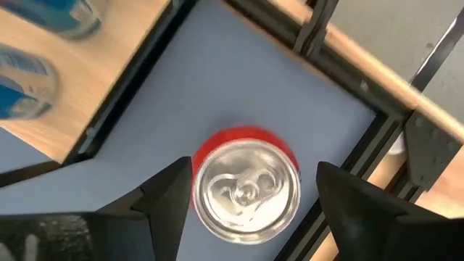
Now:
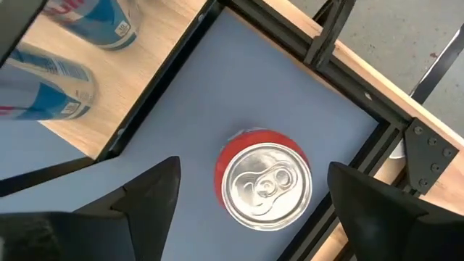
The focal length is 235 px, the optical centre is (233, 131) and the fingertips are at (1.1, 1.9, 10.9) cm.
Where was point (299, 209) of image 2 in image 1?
[285, 218]
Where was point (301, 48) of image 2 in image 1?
[289, 35]
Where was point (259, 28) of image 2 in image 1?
[244, 14]
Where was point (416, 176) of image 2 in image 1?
[418, 171]
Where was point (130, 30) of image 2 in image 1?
[93, 15]
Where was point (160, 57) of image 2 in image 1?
[130, 46]
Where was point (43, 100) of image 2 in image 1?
out of view
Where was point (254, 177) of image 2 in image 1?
[232, 180]
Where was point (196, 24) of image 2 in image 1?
[170, 8]
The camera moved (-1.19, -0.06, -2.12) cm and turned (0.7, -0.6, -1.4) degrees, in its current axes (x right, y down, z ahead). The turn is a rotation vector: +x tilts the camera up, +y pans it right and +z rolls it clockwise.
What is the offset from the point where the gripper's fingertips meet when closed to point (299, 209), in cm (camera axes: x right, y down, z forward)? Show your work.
Match in image 1: (285, 218)
Lens distortion: small
With the camera's turn undone = (285, 218) rotated by (-0.7, 0.6, 1.4) degrees = (286, 223)
Shift in y = 223 − 209 = 14 px
Pixels from centre = 223 − 131 = 92 px
Depth = (focal length × move down − pixels from centre × move ahead) / shift = (235 × (-0.06) − 92 × (-2.12)) / 14 = (-14.1 − (-195.04)) / 14 = 180.94 / 14 = 12.9 cm
Right of the camera = (x − centre x) × depth / focal length = (299 − 233) × 12.9 / 235 = 3.6 cm
Down from the camera = (y − centre y) × depth / focal length = (209 − 131) × 12.9 / 235 = 4.3 cm
From the fingertips = (right, down, depth) − fingertips = (3.6, 4.3, 12.9) − (1.1, 1.9, 10.9) = (2.5, 2.4, 2.0) cm
Between the fingers? no
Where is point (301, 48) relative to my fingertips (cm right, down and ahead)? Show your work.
Match in image 1: (289, 35)
Lens distortion: small
With the camera's turn undone = (289, 35) rotated by (-0.7, 0.6, 1.4) degrees = (294, 40)
Shift in y = 40 − 48 = -8 px, too small to triangulate
Depth ≈ 23.1 cm
Right of the camera = (x − centre x) × depth / focal length = (301 − 233) × 23.1 / 235 = 6.7 cm
Down from the camera = (y − centre y) × depth / focal length = (48 − 131) × 23.1 / 235 = -8.2 cm
From the fingertips = (right, down, depth) − fingertips = (6.7, -8.2, 23.1) − (1.1, 1.9, 10.9) = (5.6, -10.1, 12.2) cm
Between the fingers? no
